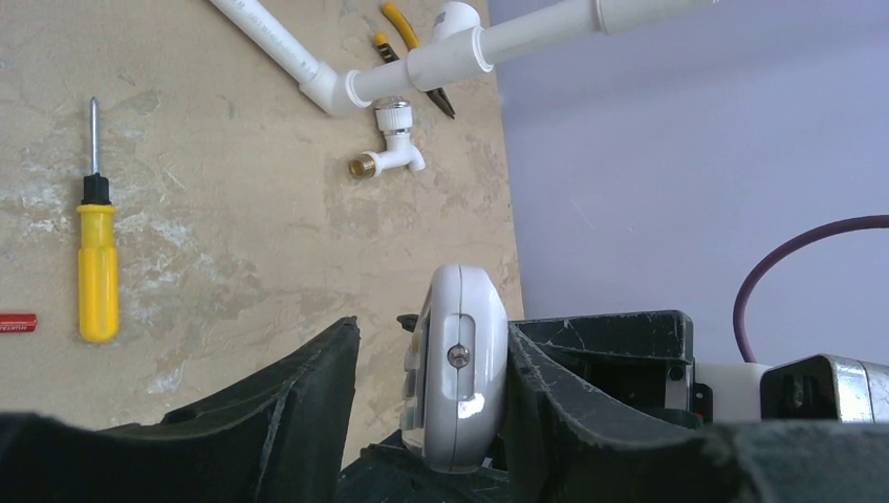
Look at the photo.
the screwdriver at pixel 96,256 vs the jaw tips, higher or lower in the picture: higher
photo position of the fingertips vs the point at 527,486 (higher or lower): higher
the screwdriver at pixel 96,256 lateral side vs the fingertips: left
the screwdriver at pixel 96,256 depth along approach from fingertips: 95 mm
